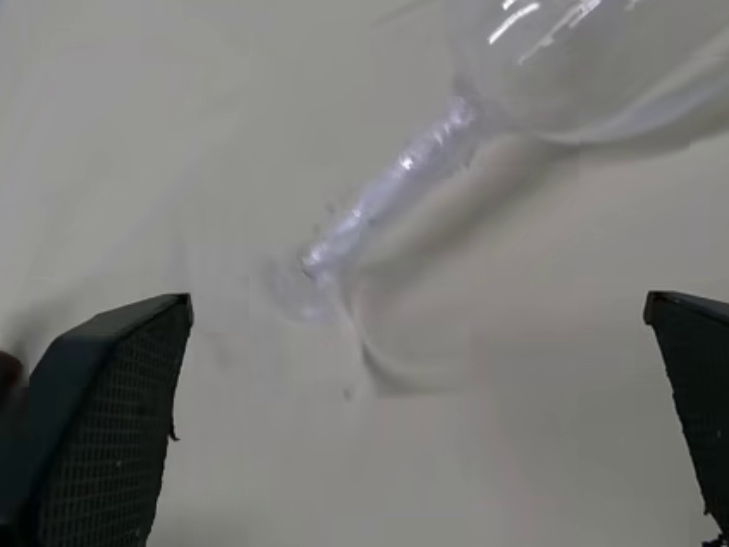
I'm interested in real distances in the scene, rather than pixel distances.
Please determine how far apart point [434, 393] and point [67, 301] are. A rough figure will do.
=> 10 inches
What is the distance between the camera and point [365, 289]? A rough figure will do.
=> 8 inches
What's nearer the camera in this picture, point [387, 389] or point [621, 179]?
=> Point [621, 179]
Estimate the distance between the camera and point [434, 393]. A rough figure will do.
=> 7 inches
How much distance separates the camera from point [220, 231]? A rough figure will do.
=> 11 inches
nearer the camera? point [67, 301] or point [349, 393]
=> Point [349, 393]
